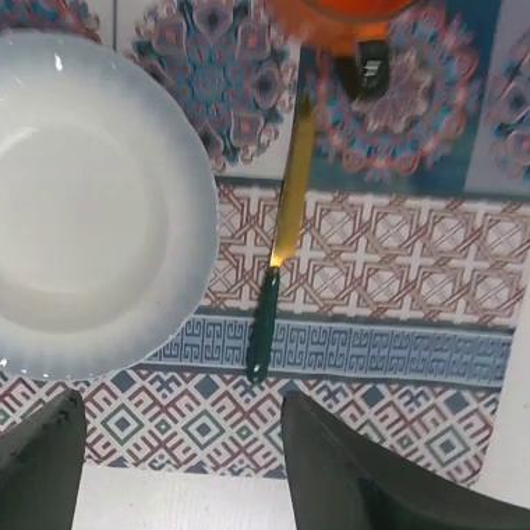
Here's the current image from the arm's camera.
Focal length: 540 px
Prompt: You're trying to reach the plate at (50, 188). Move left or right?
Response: Left.

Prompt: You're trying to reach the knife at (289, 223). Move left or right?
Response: Right.

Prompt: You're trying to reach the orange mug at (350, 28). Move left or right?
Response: Right.

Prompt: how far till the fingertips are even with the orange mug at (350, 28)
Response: 20.3 cm.

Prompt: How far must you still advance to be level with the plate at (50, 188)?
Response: 21.7 cm.

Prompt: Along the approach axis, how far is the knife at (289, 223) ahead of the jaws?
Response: 20.8 cm.

